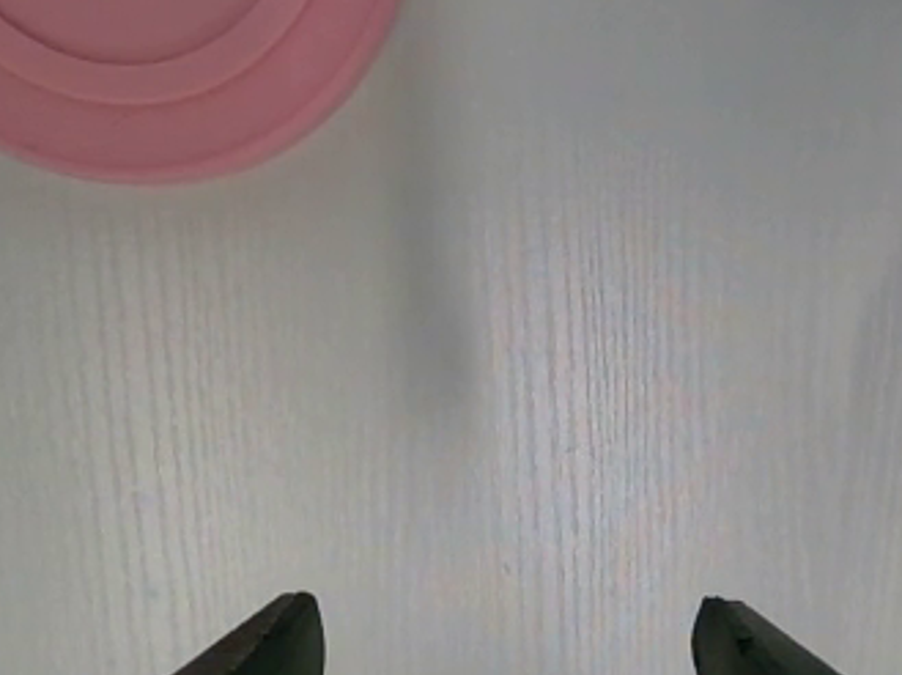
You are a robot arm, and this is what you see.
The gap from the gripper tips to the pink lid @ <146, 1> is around 161 millimeters.
